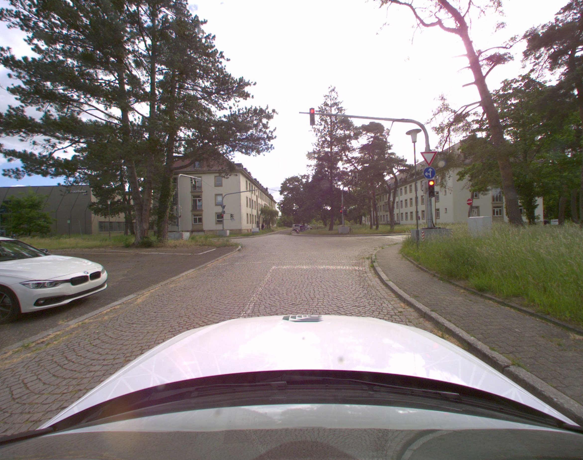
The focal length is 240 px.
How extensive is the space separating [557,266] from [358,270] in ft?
16.2

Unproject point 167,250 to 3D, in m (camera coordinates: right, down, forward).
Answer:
(-7.99, 1.30, 15.89)

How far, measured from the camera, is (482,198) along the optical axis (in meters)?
43.8

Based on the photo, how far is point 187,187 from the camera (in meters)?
45.8

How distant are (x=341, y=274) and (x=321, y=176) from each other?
3302 cm

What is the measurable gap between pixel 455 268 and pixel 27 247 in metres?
10.0

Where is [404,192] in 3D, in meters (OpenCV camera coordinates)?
(31.25, -10.36, 65.46)

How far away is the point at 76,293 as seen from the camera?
16.0 ft

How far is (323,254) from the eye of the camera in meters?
12.2

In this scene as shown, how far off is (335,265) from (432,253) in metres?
3.32

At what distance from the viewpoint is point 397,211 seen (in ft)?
232

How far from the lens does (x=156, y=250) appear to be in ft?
52.0

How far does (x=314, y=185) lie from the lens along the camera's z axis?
125ft

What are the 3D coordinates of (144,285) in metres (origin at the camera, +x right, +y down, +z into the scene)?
(-4.13, 1.54, 6.94)

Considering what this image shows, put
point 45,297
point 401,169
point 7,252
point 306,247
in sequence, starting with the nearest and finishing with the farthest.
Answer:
point 45,297, point 7,252, point 306,247, point 401,169

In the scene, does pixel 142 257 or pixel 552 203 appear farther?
pixel 552 203

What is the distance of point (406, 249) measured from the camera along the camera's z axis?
10.3 m

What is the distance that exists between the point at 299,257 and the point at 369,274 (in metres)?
4.12

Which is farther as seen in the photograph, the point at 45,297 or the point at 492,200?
the point at 492,200

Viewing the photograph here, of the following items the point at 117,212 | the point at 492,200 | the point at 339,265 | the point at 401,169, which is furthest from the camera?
the point at 492,200

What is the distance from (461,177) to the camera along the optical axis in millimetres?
23827

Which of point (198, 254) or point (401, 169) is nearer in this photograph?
point (198, 254)

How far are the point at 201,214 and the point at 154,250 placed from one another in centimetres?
3127
